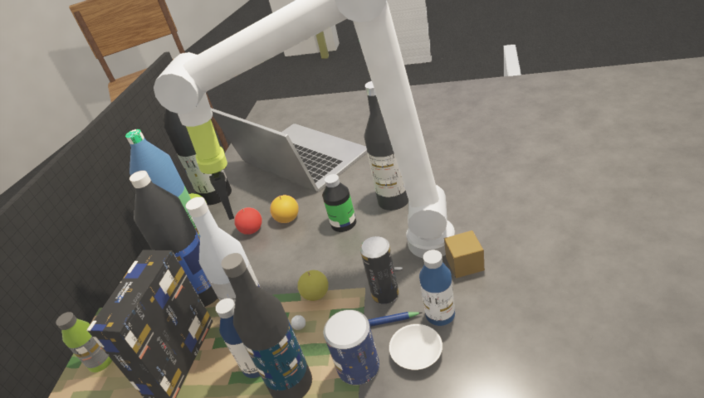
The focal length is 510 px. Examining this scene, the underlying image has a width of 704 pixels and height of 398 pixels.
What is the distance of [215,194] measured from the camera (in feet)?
4.306

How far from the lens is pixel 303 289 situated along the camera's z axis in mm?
973

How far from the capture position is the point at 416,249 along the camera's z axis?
1.028 m

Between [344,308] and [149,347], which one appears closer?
[149,347]

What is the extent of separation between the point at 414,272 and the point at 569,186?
0.409 metres

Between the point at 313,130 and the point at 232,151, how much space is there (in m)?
0.251

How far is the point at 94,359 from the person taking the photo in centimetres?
95.0

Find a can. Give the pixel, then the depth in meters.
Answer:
[379, 269], 0.901 meters

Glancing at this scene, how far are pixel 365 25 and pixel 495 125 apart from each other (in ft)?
2.320

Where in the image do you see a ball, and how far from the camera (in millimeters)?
[298, 322], 938 millimeters

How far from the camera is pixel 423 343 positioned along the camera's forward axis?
0.876m

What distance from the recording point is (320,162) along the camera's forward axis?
136.0 centimetres

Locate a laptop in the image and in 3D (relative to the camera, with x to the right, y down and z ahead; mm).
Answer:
(283, 154), at (-165, -107, 1229)

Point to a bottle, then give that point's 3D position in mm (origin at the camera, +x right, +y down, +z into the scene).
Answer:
(383, 158), at (66, -86, 1083)

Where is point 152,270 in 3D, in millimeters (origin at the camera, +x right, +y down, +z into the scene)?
(-336, 121, 855)

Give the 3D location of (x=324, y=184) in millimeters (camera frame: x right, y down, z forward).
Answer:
(-70, -37, 1287)

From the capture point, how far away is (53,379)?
47.22 inches

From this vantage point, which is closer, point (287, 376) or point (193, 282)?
point (287, 376)

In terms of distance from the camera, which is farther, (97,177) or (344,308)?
(97,177)

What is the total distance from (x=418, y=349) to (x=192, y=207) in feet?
1.459

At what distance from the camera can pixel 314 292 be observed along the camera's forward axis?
96.9cm
